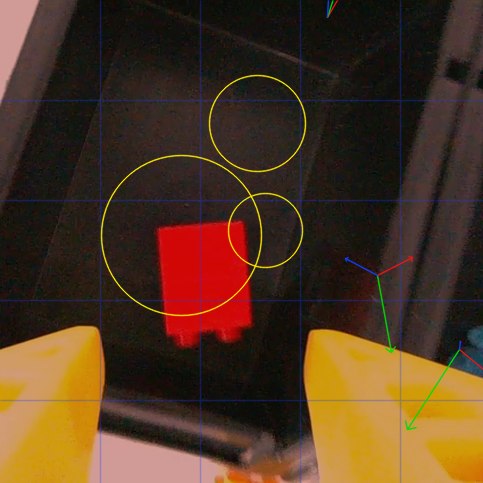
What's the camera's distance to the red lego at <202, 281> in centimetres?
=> 16.0 centimetres.
